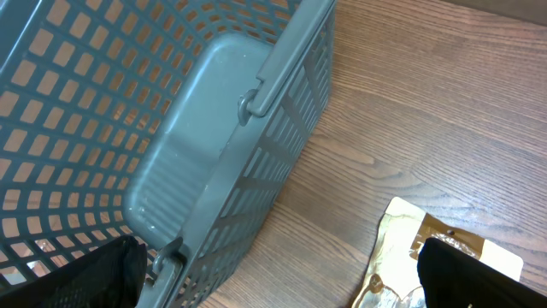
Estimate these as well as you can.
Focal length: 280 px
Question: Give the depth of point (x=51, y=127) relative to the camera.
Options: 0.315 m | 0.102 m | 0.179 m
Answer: 0.315 m

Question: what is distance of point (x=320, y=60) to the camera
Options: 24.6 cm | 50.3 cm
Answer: 24.6 cm

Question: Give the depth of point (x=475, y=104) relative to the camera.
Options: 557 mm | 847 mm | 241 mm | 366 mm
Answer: 366 mm

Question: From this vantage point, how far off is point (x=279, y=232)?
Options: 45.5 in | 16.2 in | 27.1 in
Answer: 16.2 in

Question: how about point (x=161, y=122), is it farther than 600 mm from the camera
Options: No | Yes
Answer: No

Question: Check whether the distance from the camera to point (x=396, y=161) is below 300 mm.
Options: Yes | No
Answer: No

